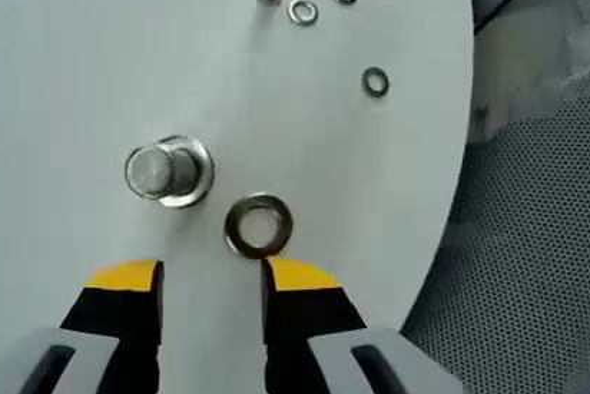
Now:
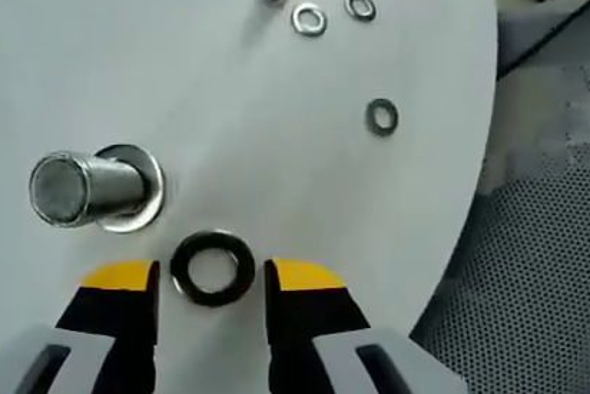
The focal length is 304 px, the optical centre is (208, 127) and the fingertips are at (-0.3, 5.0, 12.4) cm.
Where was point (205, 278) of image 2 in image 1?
[253, 234]
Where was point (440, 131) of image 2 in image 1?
[427, 87]
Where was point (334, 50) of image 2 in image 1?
[327, 33]
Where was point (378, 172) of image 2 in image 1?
[378, 130]
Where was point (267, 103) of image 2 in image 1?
[279, 86]
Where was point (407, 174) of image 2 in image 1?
[403, 128]
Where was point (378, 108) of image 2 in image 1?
[371, 75]
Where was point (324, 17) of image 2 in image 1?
[314, 7]
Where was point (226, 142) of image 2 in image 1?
[252, 122]
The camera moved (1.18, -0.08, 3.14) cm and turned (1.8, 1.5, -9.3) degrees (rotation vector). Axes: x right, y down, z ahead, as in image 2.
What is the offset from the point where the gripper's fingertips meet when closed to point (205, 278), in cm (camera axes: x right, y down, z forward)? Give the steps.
Match in image 1: (253, 234)
Lens distortion: too large to triangulate
Depth ≈ 12.3 cm
Right of the camera ≈ -0.2 cm
Down from the camera ≈ 6.6 cm
Offset = (right, down, depth) - fingertips = (-0.2, 6.6, 12.3) - (-0.3, 5.0, 12.4) = (0.1, 1.6, -0.1) cm
Would closing now pinch that exact spot? maybe
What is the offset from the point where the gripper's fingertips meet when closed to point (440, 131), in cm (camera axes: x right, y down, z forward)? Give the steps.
Match in image 1: (427, 87)
Lens distortion: large, but it has little effect on this depth
Corrected for the turn = (427, 87) rotated by (-1.8, -1.5, 9.3) degrees = (418, 132)
Disparity in x = 418 - 440 = -22 px
Pixels from centre = 418 - 208 = 210 px
Depth = (focal length · move right - pixels from centre · move ahead) / disparity = (304 · 1.18 - 210 · 3.14) / (-22) = (358.72 - 659.4) / (-22) = -300.68 / (-22) = 13.7 cm
Right of the camera ≈ 13.3 cm
Down from the camera ≈ 0.2 cm
Offset = (right, down, depth) - fingertips = (13.3, 0.2, 13.7) - (-0.3, 5.0, 12.4) = (13.6, -4.8, 1.3) cm
Would closing now pinch that exact spot? no
